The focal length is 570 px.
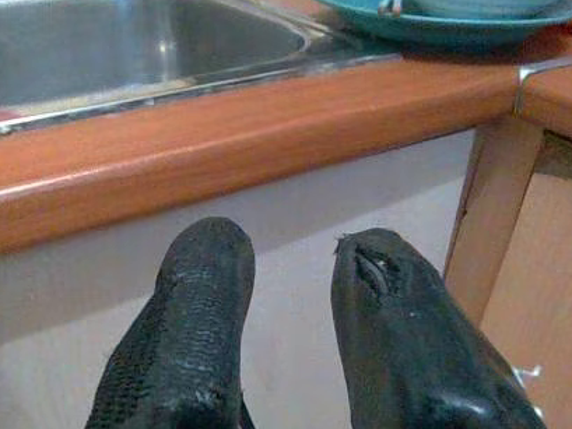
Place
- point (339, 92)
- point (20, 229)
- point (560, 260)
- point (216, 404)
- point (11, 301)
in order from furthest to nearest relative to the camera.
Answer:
1. point (560, 260)
2. point (339, 92)
3. point (11, 301)
4. point (20, 229)
5. point (216, 404)

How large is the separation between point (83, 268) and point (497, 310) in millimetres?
399

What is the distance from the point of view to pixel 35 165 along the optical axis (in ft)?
0.90

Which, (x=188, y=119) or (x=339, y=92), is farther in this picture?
(x=339, y=92)

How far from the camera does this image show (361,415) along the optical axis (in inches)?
3.17

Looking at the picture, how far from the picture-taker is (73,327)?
333 mm

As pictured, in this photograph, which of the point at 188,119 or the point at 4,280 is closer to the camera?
the point at 4,280

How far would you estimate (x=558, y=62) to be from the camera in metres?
0.46

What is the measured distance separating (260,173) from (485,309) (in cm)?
33.4

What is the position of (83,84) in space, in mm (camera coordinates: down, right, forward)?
(-166, -259, 707)

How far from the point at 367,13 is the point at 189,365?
42.5 cm

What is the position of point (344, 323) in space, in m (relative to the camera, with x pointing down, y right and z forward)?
(0.017, 0.009, 0.091)

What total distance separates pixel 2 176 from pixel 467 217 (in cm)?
40.7

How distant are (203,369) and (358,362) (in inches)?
1.16

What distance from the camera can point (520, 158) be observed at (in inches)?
18.71

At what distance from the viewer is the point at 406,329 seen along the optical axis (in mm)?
70

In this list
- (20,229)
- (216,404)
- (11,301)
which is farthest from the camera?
(11,301)

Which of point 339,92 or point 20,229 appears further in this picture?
point 339,92

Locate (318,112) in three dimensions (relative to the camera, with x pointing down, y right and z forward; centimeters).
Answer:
(-6.3, 2.0, 35.1)

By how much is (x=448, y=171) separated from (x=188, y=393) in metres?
0.45

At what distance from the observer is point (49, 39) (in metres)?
0.67

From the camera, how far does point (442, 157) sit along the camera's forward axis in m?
0.46

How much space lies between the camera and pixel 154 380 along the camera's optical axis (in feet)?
0.20
